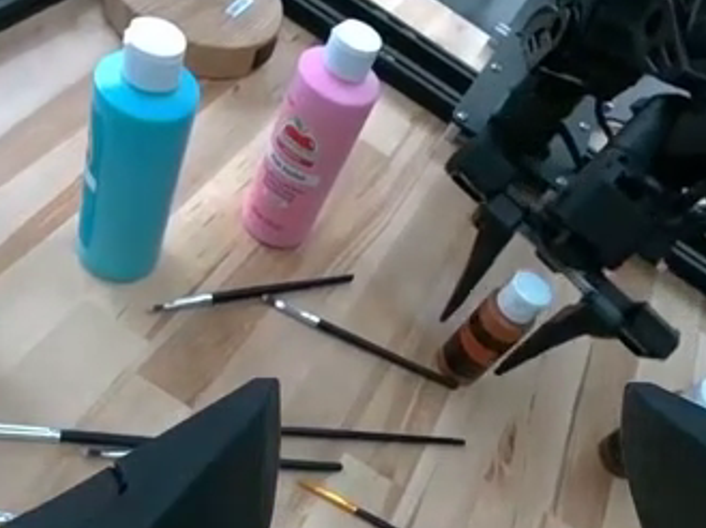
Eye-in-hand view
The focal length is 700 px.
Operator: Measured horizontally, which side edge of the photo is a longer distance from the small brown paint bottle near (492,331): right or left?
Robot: left
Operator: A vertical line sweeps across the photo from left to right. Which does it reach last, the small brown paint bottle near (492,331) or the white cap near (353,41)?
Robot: the small brown paint bottle
